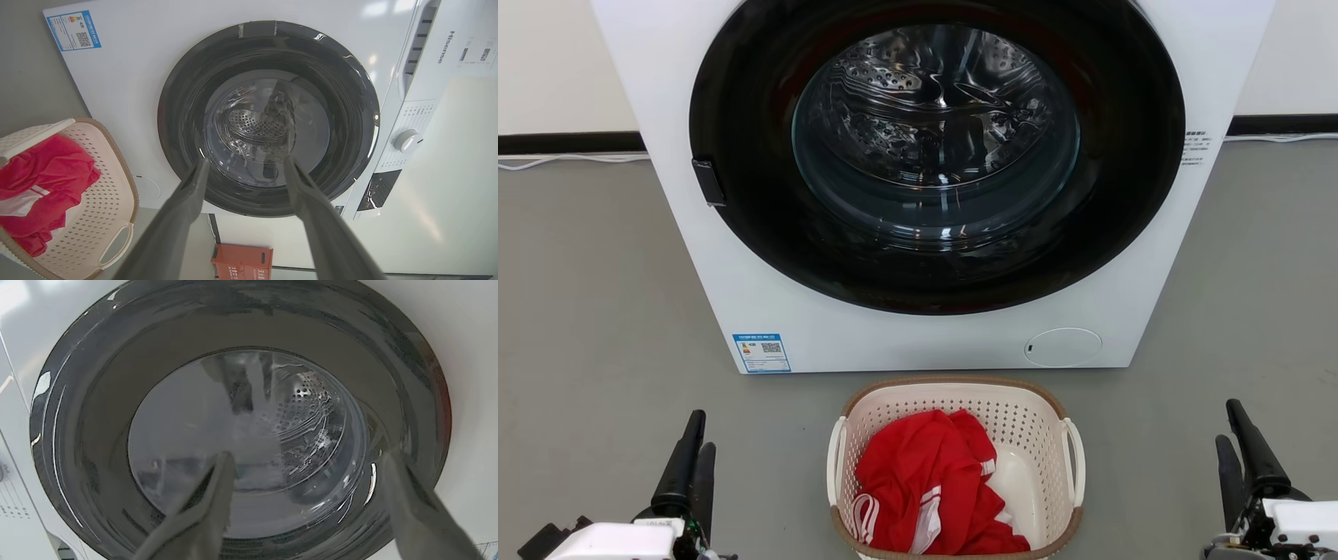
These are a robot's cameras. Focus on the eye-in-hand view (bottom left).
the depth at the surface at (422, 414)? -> About 41.9 cm
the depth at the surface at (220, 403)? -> About 46.4 cm
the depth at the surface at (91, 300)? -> About 39.9 cm
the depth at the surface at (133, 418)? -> About 44.8 cm
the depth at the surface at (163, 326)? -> About 37.9 cm
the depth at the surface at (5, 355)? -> About 44.1 cm
